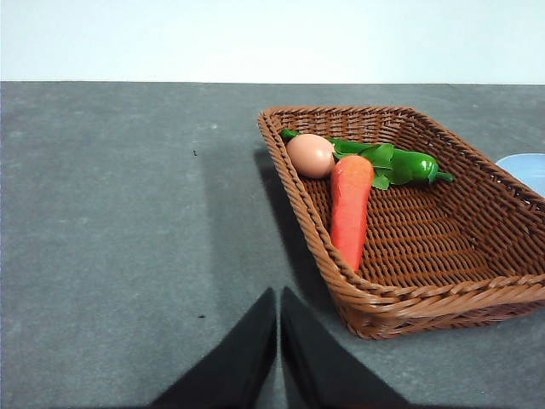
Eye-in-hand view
### What distance is the spot at pixel (321, 246) from the camera at? [m]
0.232 metres

### Could you work out the distance between the pinkish round fruit near (311, 155) and the carrot near (349, 214)? [m]
0.106 metres

### I want to know how far the pinkish round fruit near (311, 155) is from the camera. [m]
0.392 metres

### Please tell me the depth of the carrot near (349, 214) as seen from the camera. [m]
0.306 metres

### Estimate the extra distance from the camera to the spot at pixel (35, 78) compared with the spot at pixel (514, 203). [m]
0.325 metres

### dist the spot at pixel (186, 254) to the spot at pixel (31, 375)? [m]
0.129 metres

### How distant is the spot at pixel (159, 314) from the spot at pixel (35, 78)? [m]
0.570 metres

